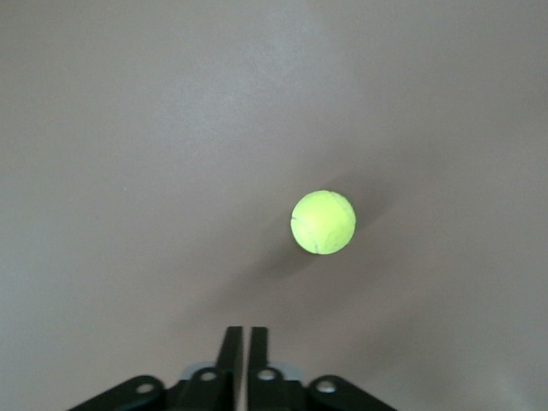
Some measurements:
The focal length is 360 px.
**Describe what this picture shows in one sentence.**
A bright yellow-green tennis ball sits on a plain grey surface, with the black fingers of a gripper visible at the bottom edge.

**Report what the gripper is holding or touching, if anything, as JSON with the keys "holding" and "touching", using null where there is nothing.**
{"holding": null, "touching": null}

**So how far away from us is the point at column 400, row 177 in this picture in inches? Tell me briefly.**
The point at column 400, row 177 lies at roughly 15.6 in from the camera.

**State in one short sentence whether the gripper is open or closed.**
The gripper is almost fully closed, with only a narrow gap between its fingers.

